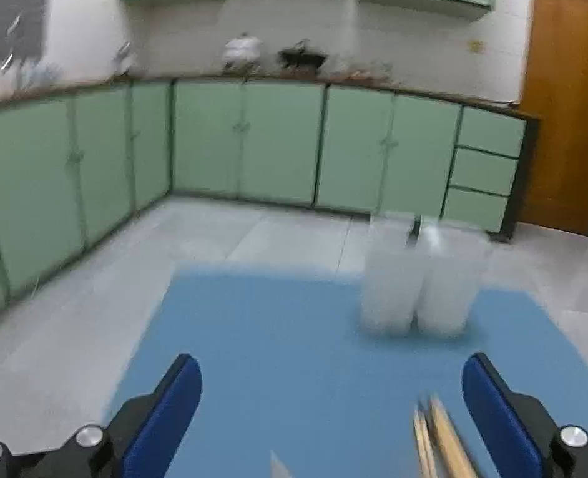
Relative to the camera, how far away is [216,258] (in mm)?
1649

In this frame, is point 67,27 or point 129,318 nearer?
point 129,318

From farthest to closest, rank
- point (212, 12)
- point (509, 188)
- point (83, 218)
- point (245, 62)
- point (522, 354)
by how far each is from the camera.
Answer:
point (212, 12), point (245, 62), point (509, 188), point (83, 218), point (522, 354)

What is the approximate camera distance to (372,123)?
1937 mm

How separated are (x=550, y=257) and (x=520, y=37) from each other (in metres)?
1.463

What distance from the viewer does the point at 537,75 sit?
201.7 centimetres

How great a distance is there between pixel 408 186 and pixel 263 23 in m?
1.492

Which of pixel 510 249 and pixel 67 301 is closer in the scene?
pixel 67 301

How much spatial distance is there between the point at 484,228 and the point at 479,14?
1300mm

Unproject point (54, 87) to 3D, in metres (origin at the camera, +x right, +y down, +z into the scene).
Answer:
(-0.972, -0.612, 1.232)

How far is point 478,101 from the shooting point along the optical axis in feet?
5.931

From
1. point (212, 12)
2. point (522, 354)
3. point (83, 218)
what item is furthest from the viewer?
point (212, 12)

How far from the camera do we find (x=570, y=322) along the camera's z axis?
128.8cm

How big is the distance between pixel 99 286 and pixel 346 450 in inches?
54.10

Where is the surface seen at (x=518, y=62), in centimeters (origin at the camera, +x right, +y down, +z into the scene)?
(144.4, -120.2, 202.5)

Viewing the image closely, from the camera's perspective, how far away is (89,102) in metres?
1.439

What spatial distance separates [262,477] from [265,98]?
200.3cm

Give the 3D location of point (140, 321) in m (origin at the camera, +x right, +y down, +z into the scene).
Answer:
(-0.527, 0.273, 1.213)

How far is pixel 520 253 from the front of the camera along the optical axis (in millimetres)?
1903

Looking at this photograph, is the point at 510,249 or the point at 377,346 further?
the point at 510,249

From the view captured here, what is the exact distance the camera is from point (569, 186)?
7.353 feet

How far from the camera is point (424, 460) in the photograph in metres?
0.273

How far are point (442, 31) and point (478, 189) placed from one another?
109.3 centimetres
